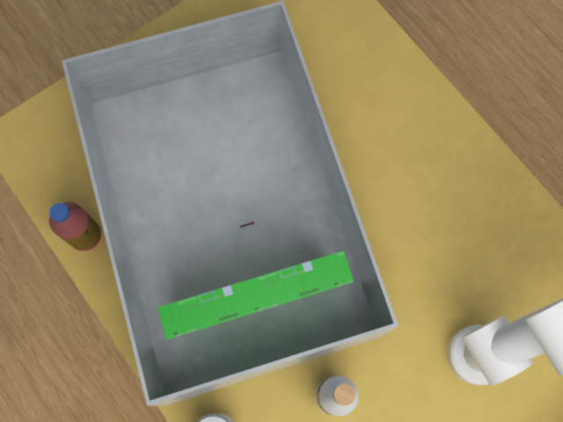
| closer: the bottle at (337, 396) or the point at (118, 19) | the bottle at (337, 396) |
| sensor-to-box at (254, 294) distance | 1.0 m |
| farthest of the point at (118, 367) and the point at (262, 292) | the point at (118, 367) |
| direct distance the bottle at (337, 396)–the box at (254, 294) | 0.2 m |
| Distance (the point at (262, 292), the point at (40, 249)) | 1.3 m |
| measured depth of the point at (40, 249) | 2.2 m |
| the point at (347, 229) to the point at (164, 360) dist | 0.4 m |
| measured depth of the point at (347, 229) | 1.2 m |
